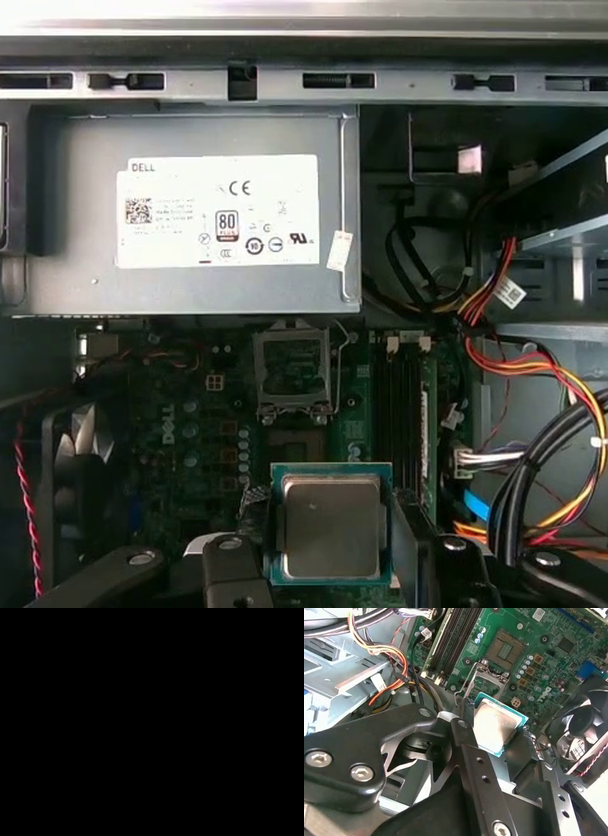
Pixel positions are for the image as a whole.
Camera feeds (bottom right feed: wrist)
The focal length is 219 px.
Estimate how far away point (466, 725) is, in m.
0.114
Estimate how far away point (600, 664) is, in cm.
29.9
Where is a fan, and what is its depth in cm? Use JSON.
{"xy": [588, 726], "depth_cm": 22.4}
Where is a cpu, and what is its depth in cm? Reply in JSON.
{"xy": [495, 725], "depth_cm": 14.9}
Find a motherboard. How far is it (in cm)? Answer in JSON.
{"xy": [544, 646], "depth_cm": 29.2}
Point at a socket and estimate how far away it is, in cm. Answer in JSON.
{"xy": [507, 649], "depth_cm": 29.3}
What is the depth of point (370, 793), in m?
0.061
